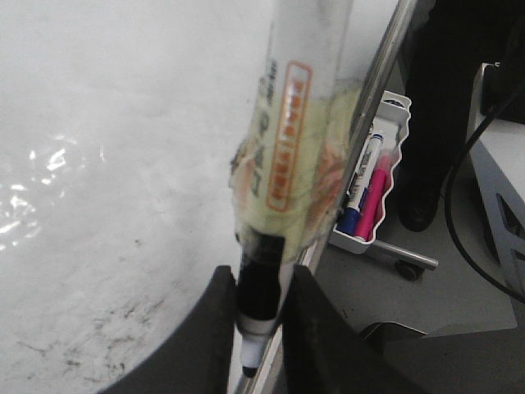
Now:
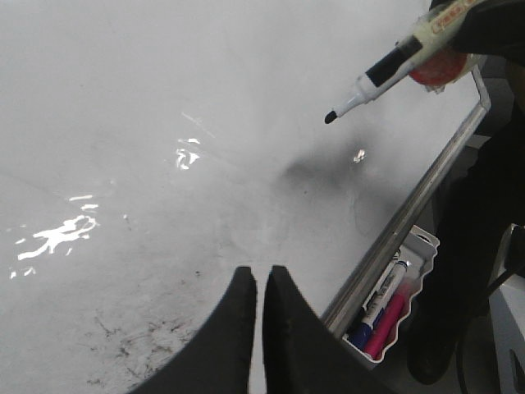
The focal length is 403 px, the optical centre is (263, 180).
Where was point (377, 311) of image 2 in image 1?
[361, 192]
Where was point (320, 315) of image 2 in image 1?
[299, 231]
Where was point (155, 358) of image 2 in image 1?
[115, 353]
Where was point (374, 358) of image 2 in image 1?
[366, 239]
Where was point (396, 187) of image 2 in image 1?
[354, 60]
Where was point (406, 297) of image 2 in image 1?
[387, 170]
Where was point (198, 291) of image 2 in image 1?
[147, 261]
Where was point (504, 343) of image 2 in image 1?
[489, 187]
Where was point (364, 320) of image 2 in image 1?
[349, 205]
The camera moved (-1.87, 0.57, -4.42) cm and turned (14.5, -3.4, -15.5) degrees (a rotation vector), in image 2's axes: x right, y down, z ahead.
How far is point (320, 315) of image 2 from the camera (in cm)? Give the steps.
Match in image 1: (299, 231)
Lens distortion: small
With the camera's turn undone = (299, 231) rotated by (-14.5, 3.4, 15.5) degrees = (296, 352)
Shift in y = 352 - 315 = 37 px
Pixels from centre = 352 - 180 = 172 px
Depth = (focal length × move down - pixels from centre × move ahead) / shift = (403 × 0.57 - 172 × (-4.42)) / 37 = (229.71 - (-760.24)) / 37 = 989.95 / 37 = 26.8 cm
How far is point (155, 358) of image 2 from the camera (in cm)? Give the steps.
Match in image 1: (115, 353)
Lens distortion: small
With the camera's turn undone = (115, 353) rotated by (-14.5, 3.4, 15.5) degrees = (63, 432)
Shift in x = 63 - 155 = -92 px
Pixels from centre = 63 - 263 = -200 px
Depth = (focal length × move right - pixels from centre × move ahead) / shift = (403 × (-1.87) - (-200) × (-4.42)) / (-92) = (-753.61 - 884) / (-92) = -1637.61 / (-92) = 17.8 cm
